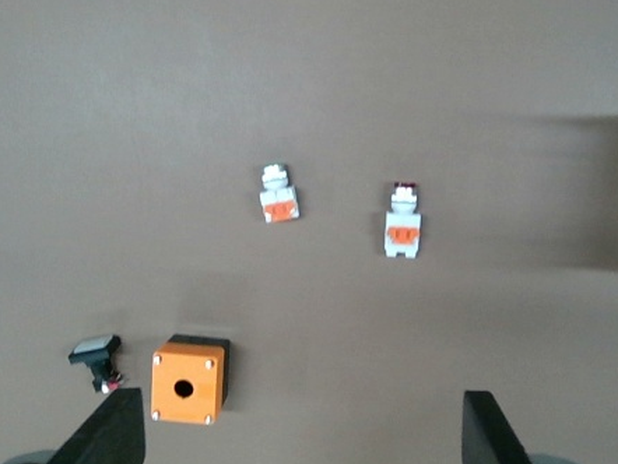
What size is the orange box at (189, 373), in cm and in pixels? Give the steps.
Physical size ≈ 9.4 cm
Edge pixels: (187, 421), (192, 336)
Size in the image = √((192 - 187)² + (421 - 336)²) = 85 px
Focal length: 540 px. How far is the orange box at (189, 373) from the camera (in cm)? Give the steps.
Distance = focal length · physical size / size in the image = 540 · 9.4 / 85 = 59.7 cm
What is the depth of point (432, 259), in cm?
62.6
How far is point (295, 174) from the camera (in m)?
0.620
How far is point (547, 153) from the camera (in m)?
0.608
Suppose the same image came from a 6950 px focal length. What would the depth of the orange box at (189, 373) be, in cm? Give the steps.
Distance = focal length · physical size / size in the image = 6950 · 9.4 / 85 = 768.6 cm
